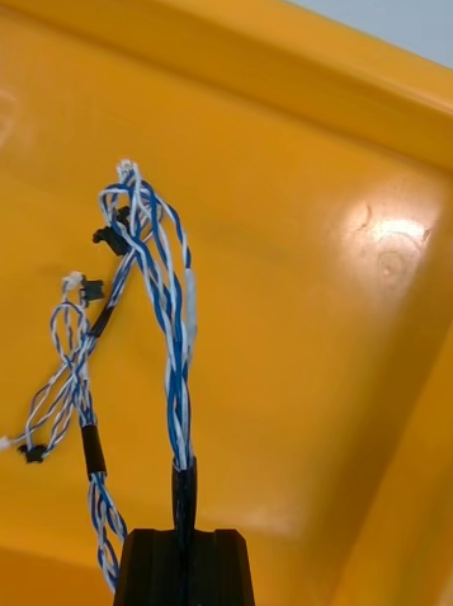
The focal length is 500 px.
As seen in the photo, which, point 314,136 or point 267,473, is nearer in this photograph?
point 314,136

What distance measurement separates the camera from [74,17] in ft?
0.67

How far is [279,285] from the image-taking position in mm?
260

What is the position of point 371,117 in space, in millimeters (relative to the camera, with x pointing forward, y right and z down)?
(221, 62, -80)

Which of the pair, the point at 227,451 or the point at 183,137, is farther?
the point at 227,451

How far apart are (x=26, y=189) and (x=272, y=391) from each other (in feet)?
0.53

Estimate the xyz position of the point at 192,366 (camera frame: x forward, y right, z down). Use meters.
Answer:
(0.261, -0.018, 0.033)

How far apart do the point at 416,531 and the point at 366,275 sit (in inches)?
5.23

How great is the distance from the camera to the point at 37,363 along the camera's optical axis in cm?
24.8

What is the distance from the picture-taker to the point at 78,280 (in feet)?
0.79

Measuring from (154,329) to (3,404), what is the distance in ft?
0.29

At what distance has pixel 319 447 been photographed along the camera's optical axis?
284 mm

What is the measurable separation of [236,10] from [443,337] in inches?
7.79

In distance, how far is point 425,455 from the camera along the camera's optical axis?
27.1cm

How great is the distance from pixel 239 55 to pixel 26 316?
155 millimetres

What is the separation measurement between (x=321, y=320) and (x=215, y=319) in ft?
0.18

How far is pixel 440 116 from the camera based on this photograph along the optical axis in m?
0.20

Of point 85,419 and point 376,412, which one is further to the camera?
point 376,412

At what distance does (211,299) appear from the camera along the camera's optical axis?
0.26 metres

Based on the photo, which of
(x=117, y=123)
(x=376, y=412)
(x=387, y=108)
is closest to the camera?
(x=387, y=108)

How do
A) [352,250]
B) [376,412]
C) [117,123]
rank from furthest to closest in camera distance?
[376,412] > [352,250] > [117,123]

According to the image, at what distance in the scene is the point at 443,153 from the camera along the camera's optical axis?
0.24 metres

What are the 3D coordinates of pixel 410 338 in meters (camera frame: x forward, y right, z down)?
(0.278, 0.099, 0.019)
